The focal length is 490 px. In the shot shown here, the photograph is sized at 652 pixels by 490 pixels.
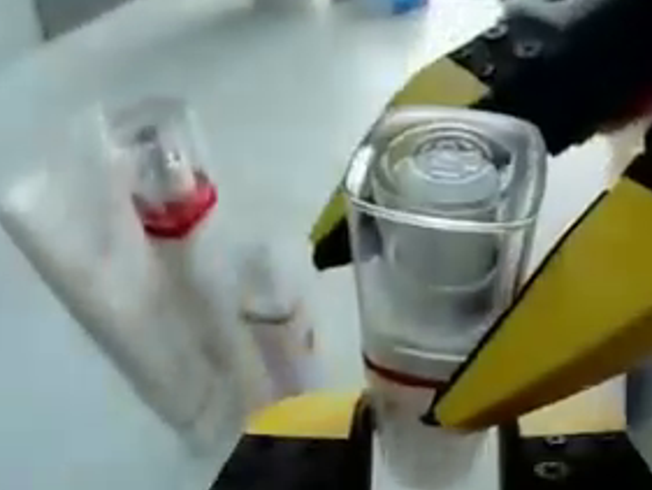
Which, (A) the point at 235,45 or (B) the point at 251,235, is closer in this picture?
(B) the point at 251,235

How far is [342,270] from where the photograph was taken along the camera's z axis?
0.350m

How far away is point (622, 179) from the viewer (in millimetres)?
65

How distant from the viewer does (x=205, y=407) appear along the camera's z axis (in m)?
0.244

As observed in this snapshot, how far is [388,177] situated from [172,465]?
24.5 cm

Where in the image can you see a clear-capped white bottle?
[435,282]

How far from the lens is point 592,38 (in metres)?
0.088

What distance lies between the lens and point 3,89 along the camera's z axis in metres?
0.779

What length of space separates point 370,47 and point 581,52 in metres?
0.636

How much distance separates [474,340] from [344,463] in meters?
0.033

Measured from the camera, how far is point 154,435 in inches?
10.48

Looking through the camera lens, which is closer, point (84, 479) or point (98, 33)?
point (84, 479)

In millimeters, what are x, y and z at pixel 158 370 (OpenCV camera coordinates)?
(-75, 56, 205)

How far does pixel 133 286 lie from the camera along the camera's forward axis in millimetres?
187

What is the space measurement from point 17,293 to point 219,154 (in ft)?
0.803

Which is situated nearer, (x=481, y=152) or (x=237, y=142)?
(x=481, y=152)

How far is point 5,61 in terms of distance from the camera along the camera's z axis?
221.9 centimetres

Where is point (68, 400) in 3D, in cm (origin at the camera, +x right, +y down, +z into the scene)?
(-17.5, 10.7, 28.6)
